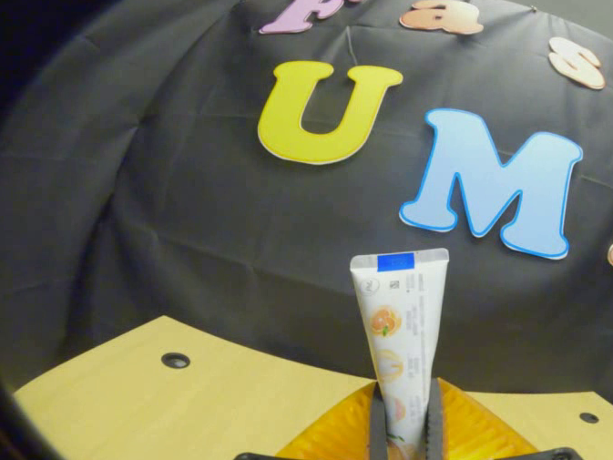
<question>Hey, which is nearer the camera, the surface at (601, 362) or the surface at (260, 58)? Answer in a sentence.</question>
<answer>The surface at (601, 362) is the nearer one.</answer>
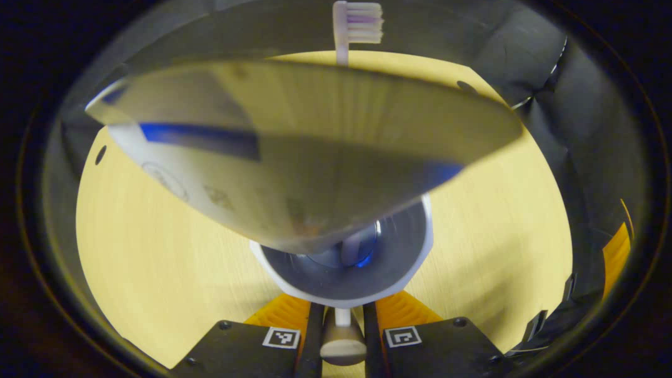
<question>Hey, which is nearer the camera, the surface at (347, 289) or the surface at (237, 313)? Answer in a sentence.</question>
<answer>The surface at (347, 289) is the nearer one.</answer>
